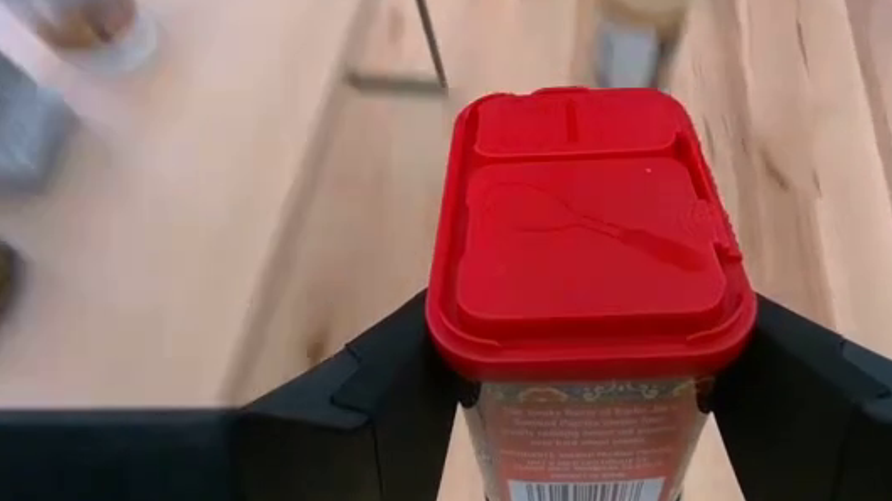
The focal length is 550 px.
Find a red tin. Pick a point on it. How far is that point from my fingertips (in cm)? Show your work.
Where the fingertips would meet: pixel (577, 303), depth ≈ 11.0 cm
Red tin: pixel (585, 243), depth ≈ 7.8 cm
Forward = object depth - fingertip depth = 7.8 - 11.0 = -3.2 cm
Right of the fingertips ≈ -0.2 cm
Down from the fingertips ≈ -1.4 cm
Distance = sqrt(forward^2 + right^2 + down^2) = sqrt((-3.2)^2 + (-0.2)^2 + (-1.4)^2) = 3.5 cm
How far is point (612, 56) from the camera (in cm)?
34.5
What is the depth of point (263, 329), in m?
0.196
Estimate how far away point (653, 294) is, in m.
0.072
